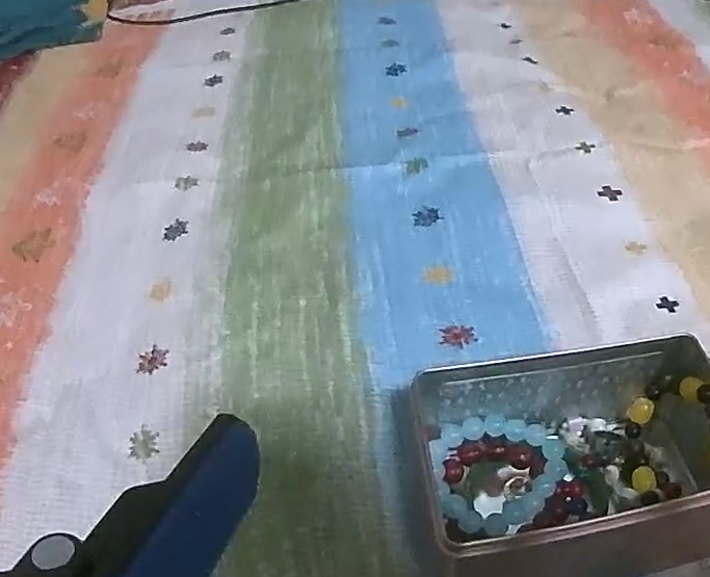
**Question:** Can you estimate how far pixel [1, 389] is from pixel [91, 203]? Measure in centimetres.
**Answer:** 18.3 centimetres

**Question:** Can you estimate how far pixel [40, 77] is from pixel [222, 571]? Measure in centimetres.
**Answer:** 62.9 centimetres

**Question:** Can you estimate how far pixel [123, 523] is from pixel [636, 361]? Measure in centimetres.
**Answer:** 26.9 centimetres

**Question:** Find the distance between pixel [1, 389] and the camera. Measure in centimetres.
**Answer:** 36.5 centimetres

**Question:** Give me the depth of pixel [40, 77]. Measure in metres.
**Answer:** 0.675 metres

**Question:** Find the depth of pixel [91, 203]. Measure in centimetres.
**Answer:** 49.2 centimetres

